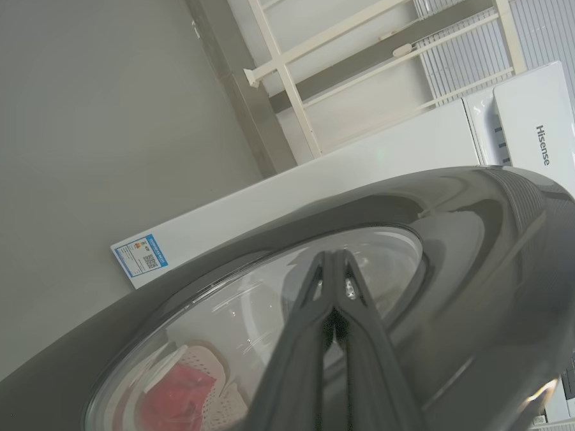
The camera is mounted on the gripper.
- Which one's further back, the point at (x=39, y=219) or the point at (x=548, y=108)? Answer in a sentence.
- In this photo, of the point at (x=39, y=219) and the point at (x=548, y=108), the more distant one is the point at (x=39, y=219).
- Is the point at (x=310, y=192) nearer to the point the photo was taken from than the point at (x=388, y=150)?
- no
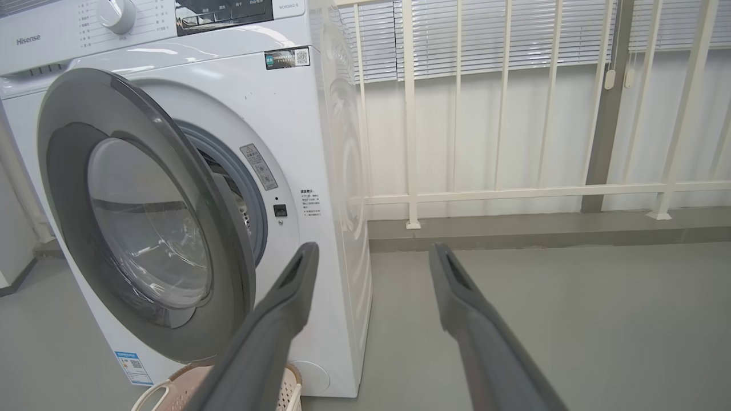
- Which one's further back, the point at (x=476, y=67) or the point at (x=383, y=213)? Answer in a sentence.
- In this photo, of the point at (x=476, y=67) and the point at (x=383, y=213), the more distant one is the point at (x=383, y=213).
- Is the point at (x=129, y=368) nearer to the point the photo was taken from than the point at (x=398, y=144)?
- yes
